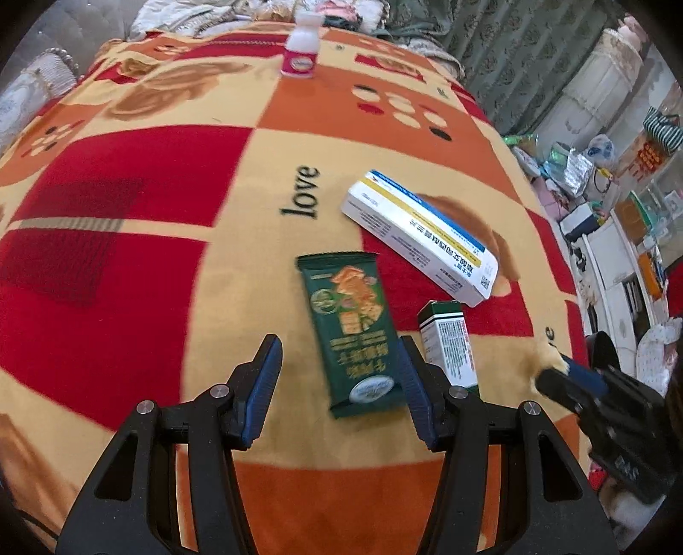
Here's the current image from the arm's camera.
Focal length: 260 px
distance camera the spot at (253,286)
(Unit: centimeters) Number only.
14.6
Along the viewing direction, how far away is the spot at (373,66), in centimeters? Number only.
39.3
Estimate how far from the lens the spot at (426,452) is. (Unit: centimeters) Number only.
12.3
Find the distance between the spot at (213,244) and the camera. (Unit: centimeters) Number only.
15.0
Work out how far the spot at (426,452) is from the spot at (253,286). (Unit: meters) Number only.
0.141
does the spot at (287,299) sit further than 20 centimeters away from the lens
Nope
